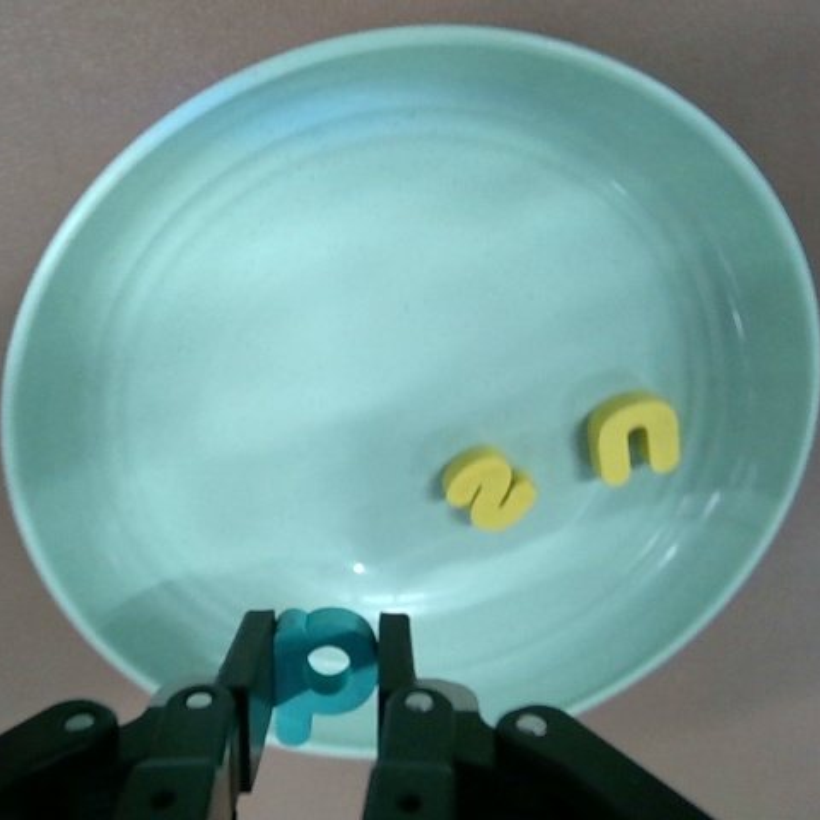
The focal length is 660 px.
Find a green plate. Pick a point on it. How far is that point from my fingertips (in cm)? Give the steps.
Where the fingertips would meet: pixel (329, 653), depth ≈ 16.4 cm
Green plate: pixel (251, 306), depth ≈ 16.4 cm
Ahead = object depth - fingertip depth = 16.4 - 16.4 = 0.0 cm
Right of the fingertips ≈ -1.9 cm
Down from the fingertips ≈ -8.6 cm
Total distance = √(ahead² + right² + down²) = √(0.0² + (-1.9)² + (-8.6)²) = 8.8 cm
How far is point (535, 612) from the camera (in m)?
0.211
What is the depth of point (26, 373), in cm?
14.5
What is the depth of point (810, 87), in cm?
15.6
